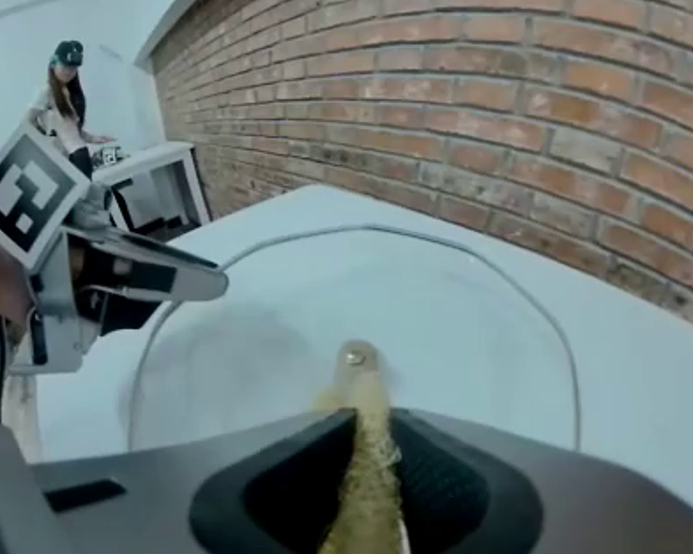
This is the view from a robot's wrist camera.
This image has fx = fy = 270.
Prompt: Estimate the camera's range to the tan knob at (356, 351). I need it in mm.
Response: The tan knob at (356, 351) sits about 221 millimetres away.

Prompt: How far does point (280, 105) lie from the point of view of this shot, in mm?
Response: Looks like 747 millimetres.

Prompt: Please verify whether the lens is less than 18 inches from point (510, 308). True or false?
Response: True

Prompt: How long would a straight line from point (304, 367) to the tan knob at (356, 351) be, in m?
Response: Close to 0.052 metres.

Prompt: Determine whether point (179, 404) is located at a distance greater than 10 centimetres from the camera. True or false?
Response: True

